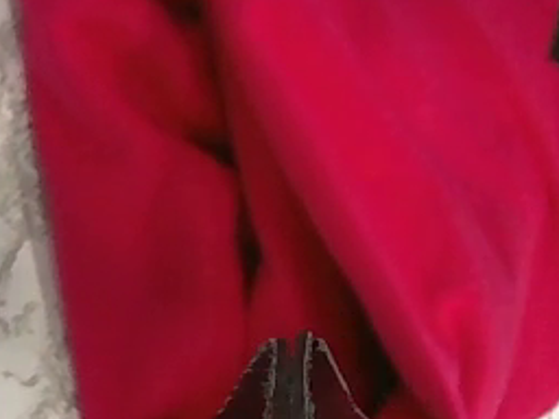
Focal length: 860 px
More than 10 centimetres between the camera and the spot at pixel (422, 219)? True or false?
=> True
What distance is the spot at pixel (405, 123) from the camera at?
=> 21.1 centimetres
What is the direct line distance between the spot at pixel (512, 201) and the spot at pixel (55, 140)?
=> 14.1 centimetres
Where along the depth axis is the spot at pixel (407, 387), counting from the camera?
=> 18.8 centimetres
